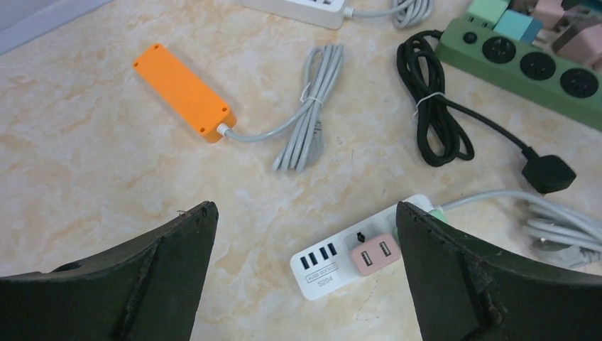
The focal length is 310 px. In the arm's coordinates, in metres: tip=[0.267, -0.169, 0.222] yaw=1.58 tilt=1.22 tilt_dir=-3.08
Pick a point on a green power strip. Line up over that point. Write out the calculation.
Green power strip: at (534, 74)
Where the gripper would land: (329, 247)
Gap right in the image ≈ 0.235 m
Gap up in the image ≈ 0.187 m
Image right, in the arm's axes = (cos(yaw), sin(yaw)) = (cos(1.58), sin(1.58)) = (-0.009, 1.000)
Image up, in the arm's axes = (-sin(yaw), cos(yaw)) = (-1.000, -0.009)
Move = gap right × image right + gap up × image up = 0.235 × (-0.009, 1.000) + 0.187 × (-1.000, -0.009) = (-0.189, 0.233) m
New position = tip + move = (0.267, -0.169) + (-0.189, 0.233) = (0.078, 0.064) m
Distance to move = √((-0.189)² + 0.233²) = 0.300 m
Lined up before moving (within 0.02 m)? 0.300 ≥ 0.02, so no
